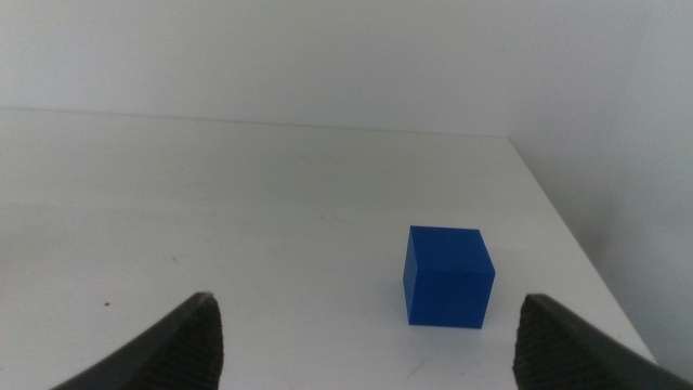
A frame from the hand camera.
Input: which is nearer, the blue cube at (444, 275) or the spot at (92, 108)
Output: Going with the blue cube at (444, 275).
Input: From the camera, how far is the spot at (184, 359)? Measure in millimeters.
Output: It's roughly 92 mm from the lens.
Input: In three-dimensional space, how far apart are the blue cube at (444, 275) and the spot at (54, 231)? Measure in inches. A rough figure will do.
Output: 13 in
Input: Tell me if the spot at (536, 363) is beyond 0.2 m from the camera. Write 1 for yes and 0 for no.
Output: 0
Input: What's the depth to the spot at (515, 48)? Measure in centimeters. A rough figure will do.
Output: About 60 cm from the camera.
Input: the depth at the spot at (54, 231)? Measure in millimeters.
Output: Somewhere near 410 mm.
